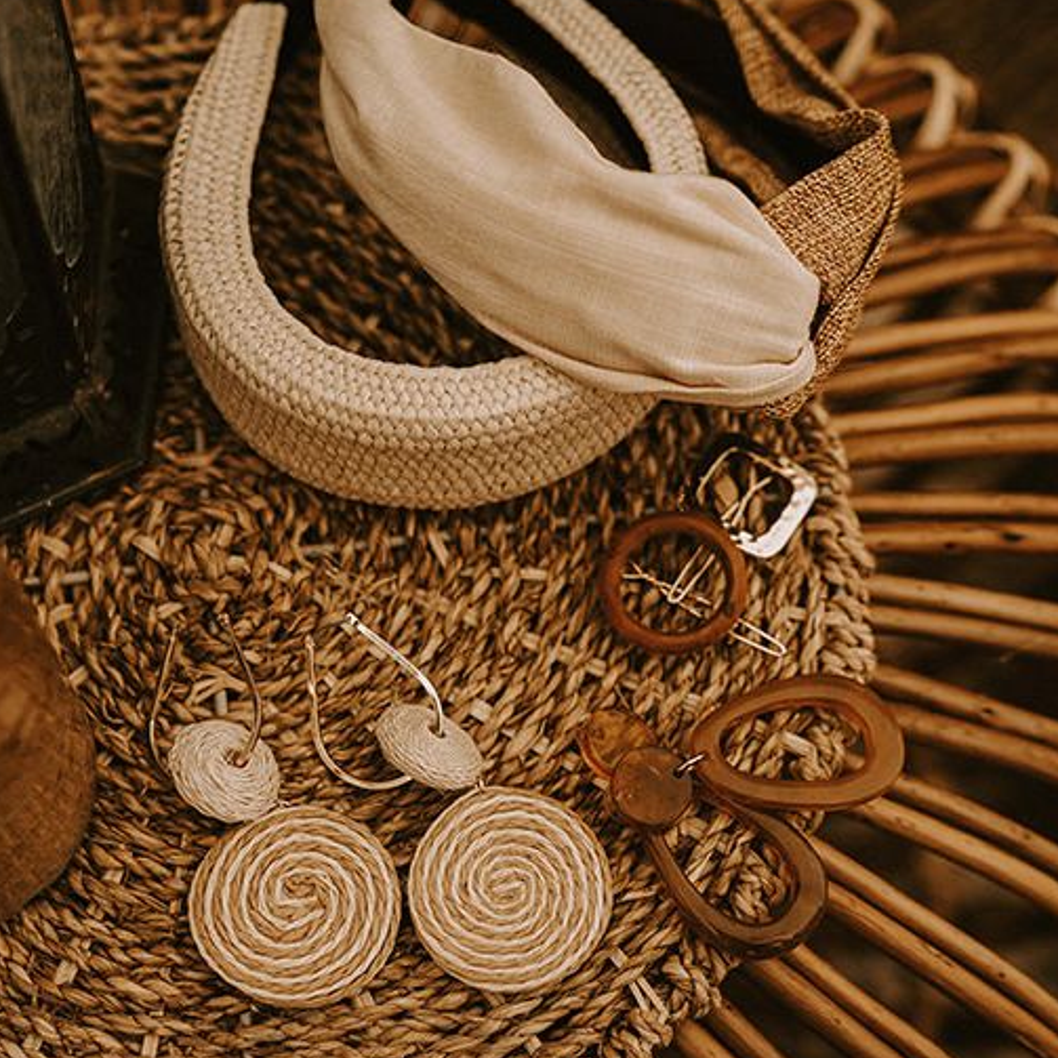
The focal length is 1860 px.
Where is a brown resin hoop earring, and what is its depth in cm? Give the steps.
Location: (800, 789)
Opposite edges: (690, 754), (901, 737)
Apparent span = sqrt((901 - 690)**2 + (754 - 737)**2) = 212 px
Real span ~ 5.0 cm
Distance from the camera = focal length * real span / apparent span = 1860 * 5.0 / 212 = 43.9 cm
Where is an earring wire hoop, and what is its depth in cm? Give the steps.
Location: (316, 699)
Opposite edges: (356, 615), (371, 791)
Apparent span = sqrt((371 - 356)**2 + (791 - 615)**2) = 177 px
Real span ~ 4.4 cm
Distance from the camera = focal length * real span / apparent span = 1860 * 4.4 / 177 = 46.2 cm
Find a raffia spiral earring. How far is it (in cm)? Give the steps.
Location: (278, 869)
Opposite edges: (169, 646), (341, 995)
Apparent span = sqrt((341 - 169)**2 + (995 - 646)**2) = 389 px
Real span ~ 9.0 cm
Distance from the camera = focal length * real span / apparent span = 1860 * 9.0 / 389 = 43.0 cm
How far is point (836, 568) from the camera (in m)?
0.472
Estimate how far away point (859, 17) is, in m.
0.555
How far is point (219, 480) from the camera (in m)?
0.479
